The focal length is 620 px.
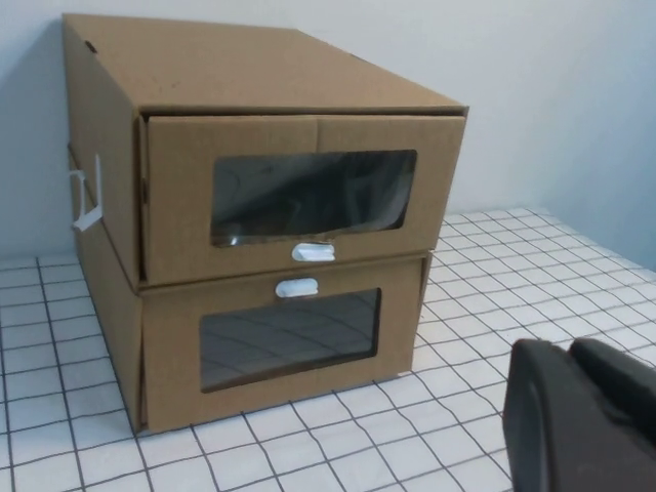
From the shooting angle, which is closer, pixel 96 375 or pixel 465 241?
pixel 96 375

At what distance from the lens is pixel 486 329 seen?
71.1cm

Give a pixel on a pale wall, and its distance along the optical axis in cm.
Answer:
[552, 91], 98.4 cm

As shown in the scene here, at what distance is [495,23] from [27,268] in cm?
68.7

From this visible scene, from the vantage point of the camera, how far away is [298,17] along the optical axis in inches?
29.54

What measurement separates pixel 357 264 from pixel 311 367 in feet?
0.350

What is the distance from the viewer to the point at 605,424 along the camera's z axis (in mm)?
86

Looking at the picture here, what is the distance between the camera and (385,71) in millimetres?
596

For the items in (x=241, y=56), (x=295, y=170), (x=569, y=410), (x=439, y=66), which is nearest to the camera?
(x=569, y=410)

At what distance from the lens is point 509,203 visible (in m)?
1.054

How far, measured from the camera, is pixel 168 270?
1.466 feet

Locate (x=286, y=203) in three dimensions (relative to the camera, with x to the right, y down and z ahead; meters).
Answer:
(-0.033, -0.037, 0.470)

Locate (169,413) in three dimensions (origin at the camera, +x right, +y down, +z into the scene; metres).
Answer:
(-0.129, 0.130, 0.505)

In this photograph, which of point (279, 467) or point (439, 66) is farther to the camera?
point (439, 66)

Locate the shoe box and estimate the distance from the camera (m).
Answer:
[297, 196], 0.472 m

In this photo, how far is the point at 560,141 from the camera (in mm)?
1041

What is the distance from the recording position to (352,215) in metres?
0.503

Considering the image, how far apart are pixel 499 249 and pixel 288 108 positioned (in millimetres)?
545

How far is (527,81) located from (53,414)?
2.582 feet
